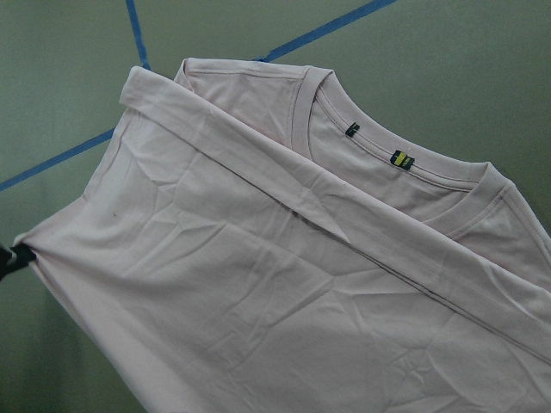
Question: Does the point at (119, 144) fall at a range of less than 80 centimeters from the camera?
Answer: yes

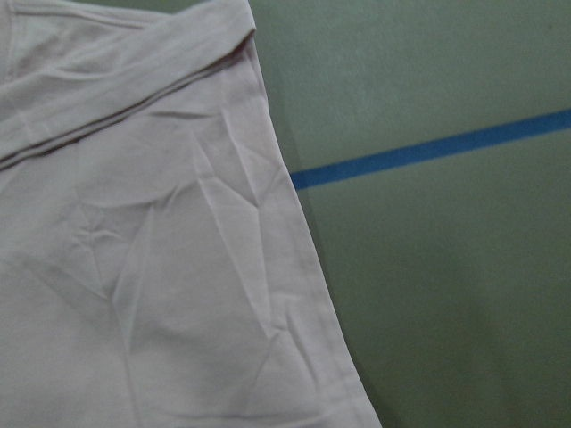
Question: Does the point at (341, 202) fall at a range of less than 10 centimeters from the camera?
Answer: no

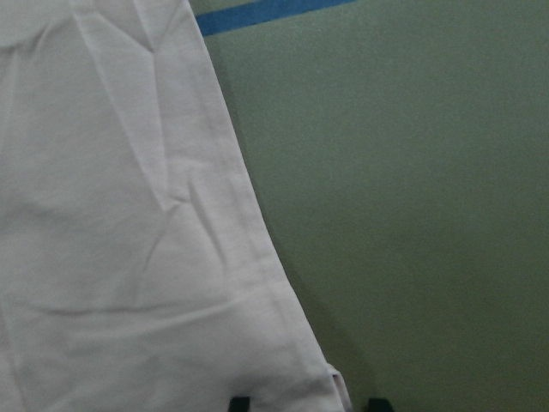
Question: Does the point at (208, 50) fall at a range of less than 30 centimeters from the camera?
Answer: yes

